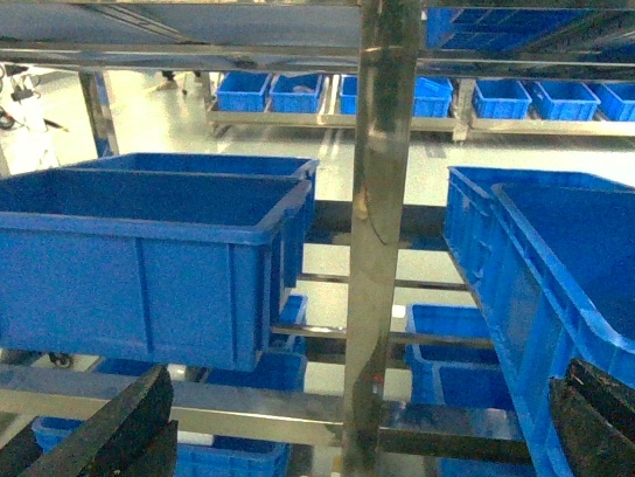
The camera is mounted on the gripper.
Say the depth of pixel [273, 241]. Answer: In camera coordinates, pixel [273, 241] has a depth of 55.8 centimeters.
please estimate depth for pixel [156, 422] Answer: Looking through the camera, pixel [156, 422] is about 9.3 centimeters away.
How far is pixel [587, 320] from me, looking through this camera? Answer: Measured from the camera, pixel [587, 320] is 32.4 centimeters away.
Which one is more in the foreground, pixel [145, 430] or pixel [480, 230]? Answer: When pixel [145, 430] and pixel [480, 230] are compared by distance to the camera, the closer is pixel [145, 430].
